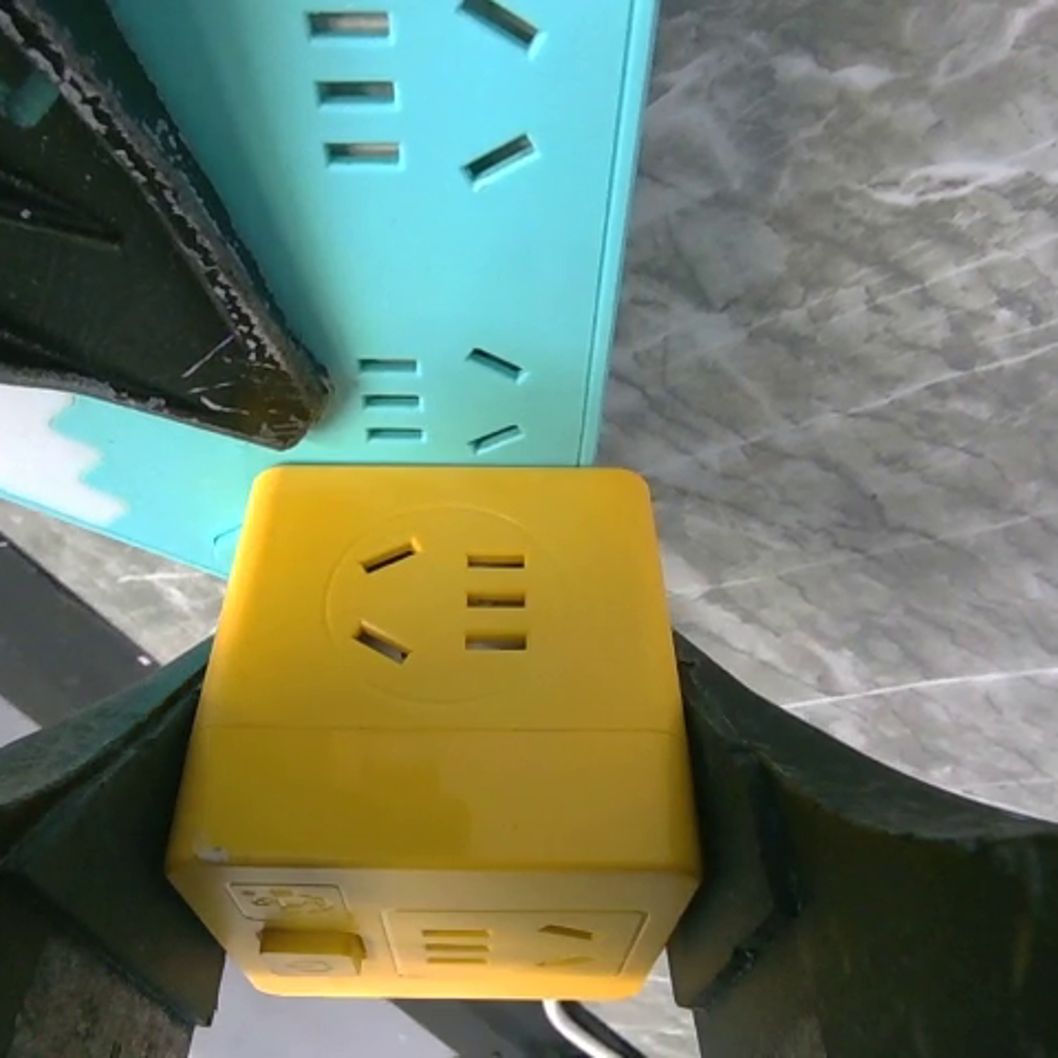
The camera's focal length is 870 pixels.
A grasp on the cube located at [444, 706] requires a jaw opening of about 5.7 centimeters.
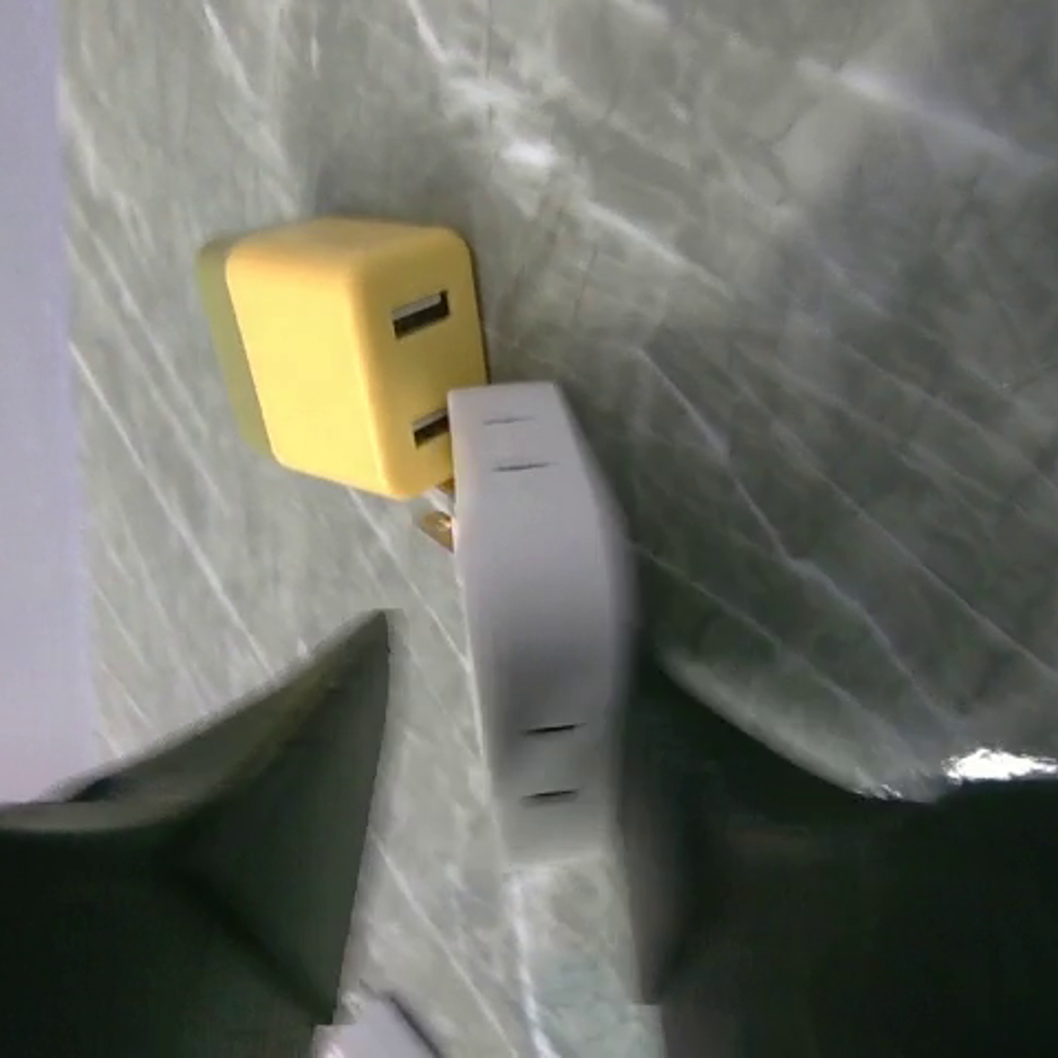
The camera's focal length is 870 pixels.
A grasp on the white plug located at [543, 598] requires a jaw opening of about 2.2 centimeters.
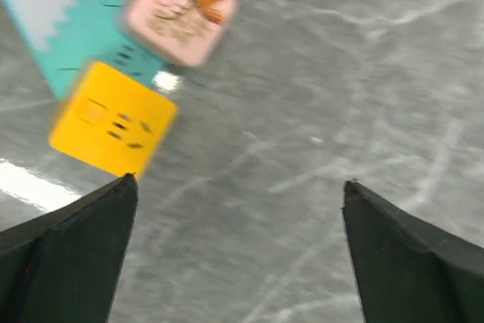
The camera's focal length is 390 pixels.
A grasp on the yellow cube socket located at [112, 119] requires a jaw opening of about 6.0 centimeters.
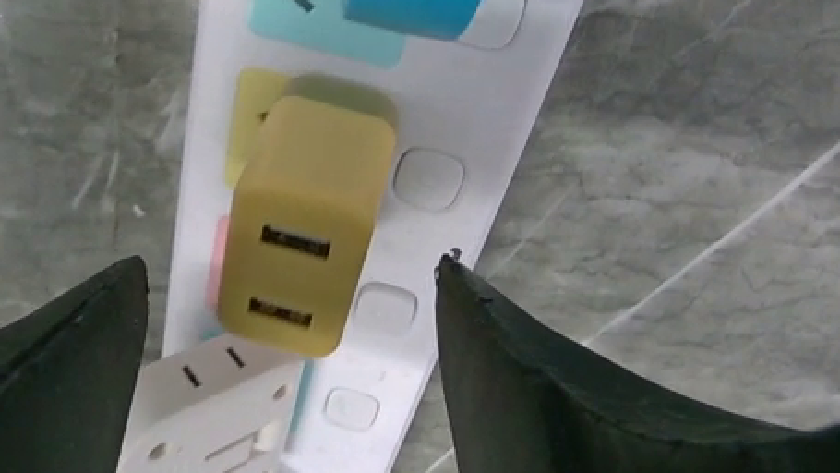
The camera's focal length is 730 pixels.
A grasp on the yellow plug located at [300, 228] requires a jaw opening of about 2.5 centimeters.
